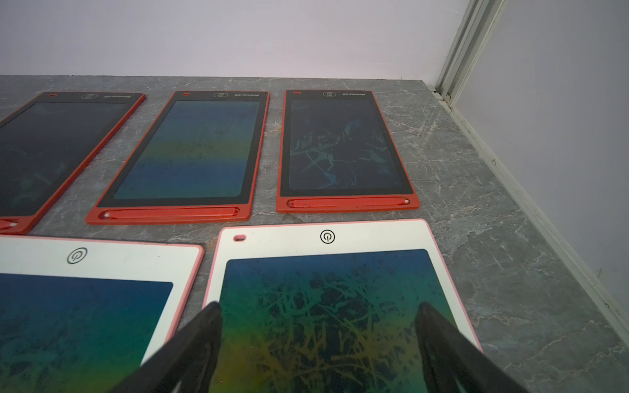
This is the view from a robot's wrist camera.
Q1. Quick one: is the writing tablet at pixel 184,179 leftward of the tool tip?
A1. Yes.

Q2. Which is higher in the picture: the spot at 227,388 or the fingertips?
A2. The fingertips.

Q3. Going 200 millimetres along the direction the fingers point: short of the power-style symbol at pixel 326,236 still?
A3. No.

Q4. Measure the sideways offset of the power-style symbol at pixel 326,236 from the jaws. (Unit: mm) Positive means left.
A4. -8

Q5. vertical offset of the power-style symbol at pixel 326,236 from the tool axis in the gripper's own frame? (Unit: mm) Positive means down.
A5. 33

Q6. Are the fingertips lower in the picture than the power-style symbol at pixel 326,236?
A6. Yes.

